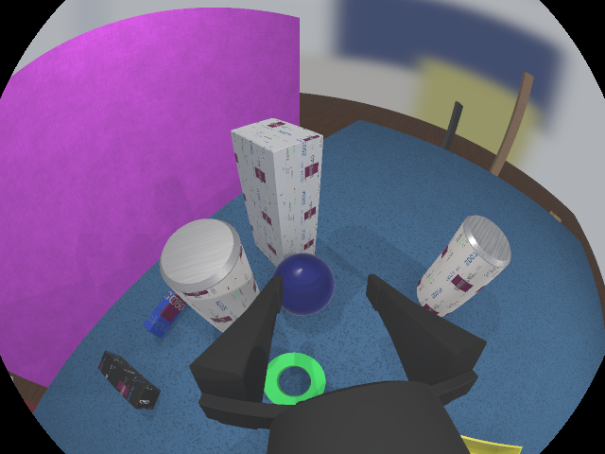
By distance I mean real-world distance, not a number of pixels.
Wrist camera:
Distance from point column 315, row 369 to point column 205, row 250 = 14.5cm
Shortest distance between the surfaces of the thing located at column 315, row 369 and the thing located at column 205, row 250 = 4.1cm
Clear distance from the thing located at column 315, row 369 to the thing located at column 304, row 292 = 3.8cm
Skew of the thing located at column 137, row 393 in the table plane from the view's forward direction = 74°
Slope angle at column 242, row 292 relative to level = 90°
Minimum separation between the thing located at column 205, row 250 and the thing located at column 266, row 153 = 4.0cm
